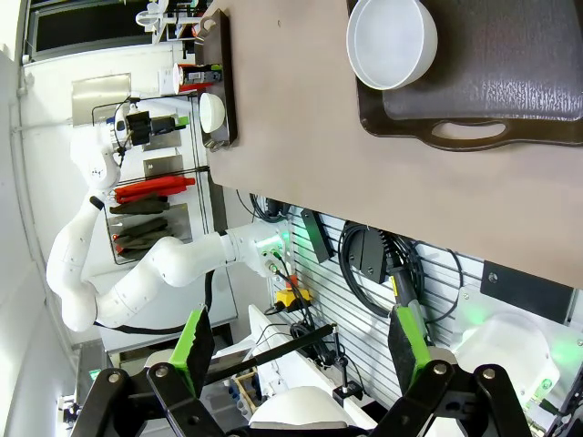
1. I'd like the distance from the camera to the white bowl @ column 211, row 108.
The distance from the camera to the white bowl @ column 211, row 108 comes out to 0.821 meters.
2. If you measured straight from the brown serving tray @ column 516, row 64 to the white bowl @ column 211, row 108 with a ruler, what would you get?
In the real scene, the brown serving tray @ column 516, row 64 and the white bowl @ column 211, row 108 are separated by 0.749 meters, point to point.
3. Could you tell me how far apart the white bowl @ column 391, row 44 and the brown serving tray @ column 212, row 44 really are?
The actual distance between the white bowl @ column 391, row 44 and the brown serving tray @ column 212, row 44 is close to 0.738 meters.
